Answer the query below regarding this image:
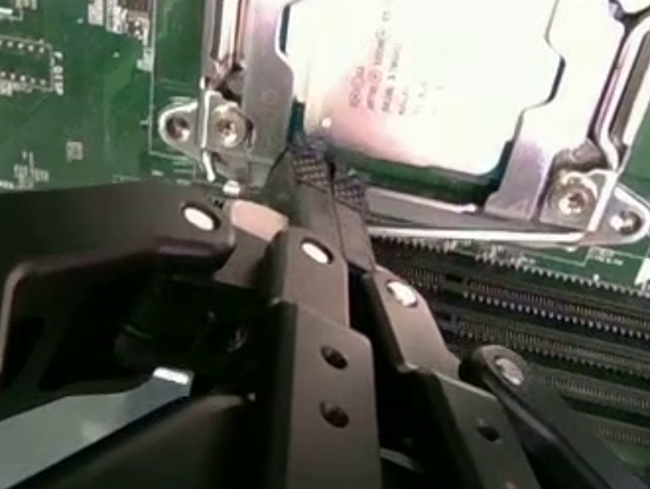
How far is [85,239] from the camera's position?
95 mm

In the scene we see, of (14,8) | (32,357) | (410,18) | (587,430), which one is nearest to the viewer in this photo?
(32,357)

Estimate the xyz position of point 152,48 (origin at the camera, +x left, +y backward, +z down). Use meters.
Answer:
(0.036, -0.161, -0.041)

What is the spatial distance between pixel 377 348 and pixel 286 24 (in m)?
0.07

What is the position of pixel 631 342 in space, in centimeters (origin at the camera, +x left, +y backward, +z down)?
(-6.5, -17.2, 2.1)

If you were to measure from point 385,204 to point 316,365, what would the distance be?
83 mm

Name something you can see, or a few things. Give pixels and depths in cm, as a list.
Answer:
- cpu cover [609,0]: 13.8 cm

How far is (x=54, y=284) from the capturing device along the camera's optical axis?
0.294ft

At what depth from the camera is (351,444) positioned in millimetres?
80

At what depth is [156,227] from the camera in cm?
10.6

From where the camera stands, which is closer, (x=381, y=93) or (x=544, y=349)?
(x=381, y=93)

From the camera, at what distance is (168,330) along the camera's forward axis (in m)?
0.11

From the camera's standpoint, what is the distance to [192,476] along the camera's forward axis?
7.6 cm

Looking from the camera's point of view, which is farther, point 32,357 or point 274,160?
point 274,160

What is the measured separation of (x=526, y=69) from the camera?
143 mm

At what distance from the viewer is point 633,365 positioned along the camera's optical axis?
0.17 meters

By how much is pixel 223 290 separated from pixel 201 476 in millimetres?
38

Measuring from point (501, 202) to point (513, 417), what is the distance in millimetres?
57
